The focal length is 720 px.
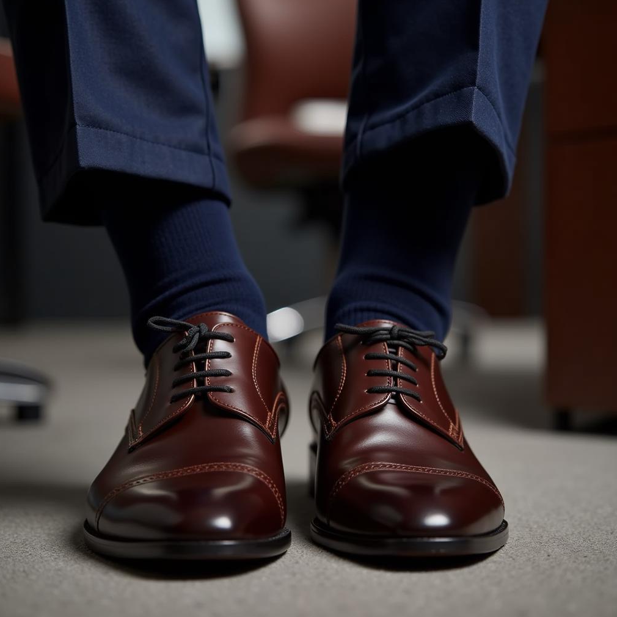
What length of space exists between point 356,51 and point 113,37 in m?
0.20

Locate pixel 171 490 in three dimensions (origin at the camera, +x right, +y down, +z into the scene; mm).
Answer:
(-79, 105, 415)

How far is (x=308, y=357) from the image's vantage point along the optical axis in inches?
77.0

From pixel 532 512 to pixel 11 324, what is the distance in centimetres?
295

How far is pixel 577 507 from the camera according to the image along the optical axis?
22.9 inches

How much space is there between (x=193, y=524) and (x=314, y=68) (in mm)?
1742

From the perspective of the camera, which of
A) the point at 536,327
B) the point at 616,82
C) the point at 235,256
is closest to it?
the point at 235,256

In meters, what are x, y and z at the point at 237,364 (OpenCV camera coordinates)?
(-0.05, 0.04, 0.49)

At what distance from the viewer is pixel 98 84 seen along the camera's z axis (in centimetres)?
49

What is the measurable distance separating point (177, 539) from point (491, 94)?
1.16 ft

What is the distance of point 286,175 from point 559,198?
0.95m

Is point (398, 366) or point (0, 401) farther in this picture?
point (0, 401)

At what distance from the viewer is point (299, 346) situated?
7.07 ft

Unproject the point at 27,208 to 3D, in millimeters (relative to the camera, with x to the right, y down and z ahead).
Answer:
(-1265, -453, 3235)

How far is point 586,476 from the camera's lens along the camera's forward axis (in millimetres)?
690

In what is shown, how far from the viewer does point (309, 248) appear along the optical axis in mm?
3336

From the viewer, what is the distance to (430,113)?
50 cm

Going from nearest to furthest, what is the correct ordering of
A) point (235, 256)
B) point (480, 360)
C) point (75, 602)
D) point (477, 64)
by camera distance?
point (75, 602) → point (477, 64) → point (235, 256) → point (480, 360)

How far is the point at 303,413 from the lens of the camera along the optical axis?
1.09 m

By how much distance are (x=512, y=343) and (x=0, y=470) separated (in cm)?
188

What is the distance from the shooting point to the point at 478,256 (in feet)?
12.0

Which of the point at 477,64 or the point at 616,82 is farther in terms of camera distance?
the point at 616,82

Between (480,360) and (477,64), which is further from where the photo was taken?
(480,360)
